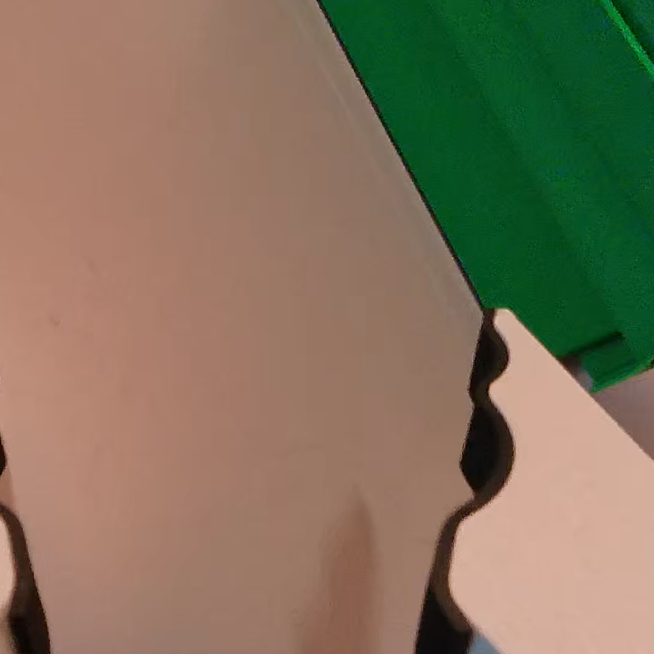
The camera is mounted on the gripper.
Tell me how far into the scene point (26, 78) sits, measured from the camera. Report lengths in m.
About 0.231 metres.
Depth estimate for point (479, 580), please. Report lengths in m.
Approximately 0.075 metres.
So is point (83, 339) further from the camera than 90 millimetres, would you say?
Yes.
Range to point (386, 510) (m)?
0.224 metres, roughly.
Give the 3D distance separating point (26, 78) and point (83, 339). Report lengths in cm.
Just about 10.3 centimetres.
